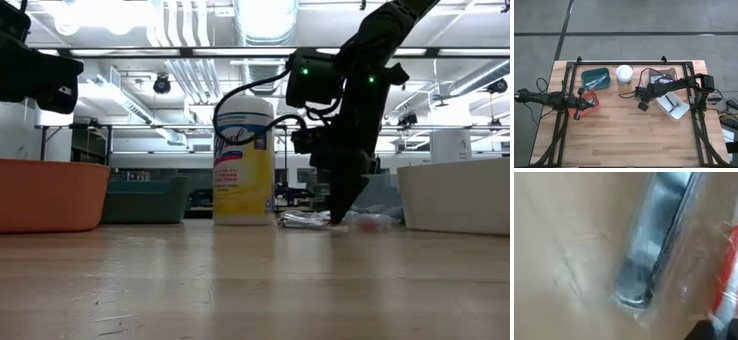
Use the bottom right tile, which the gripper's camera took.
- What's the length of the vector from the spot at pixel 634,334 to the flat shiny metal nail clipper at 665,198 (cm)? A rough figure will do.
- Approximately 4 cm.
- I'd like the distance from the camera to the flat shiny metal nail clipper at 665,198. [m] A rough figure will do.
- Approximately 0.11 m.
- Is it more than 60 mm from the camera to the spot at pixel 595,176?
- Yes.
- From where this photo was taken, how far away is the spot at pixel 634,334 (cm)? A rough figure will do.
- Approximately 11 cm.
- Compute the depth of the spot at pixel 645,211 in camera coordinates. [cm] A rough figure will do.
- Approximately 11 cm.
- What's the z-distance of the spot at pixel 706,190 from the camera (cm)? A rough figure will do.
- Approximately 11 cm.
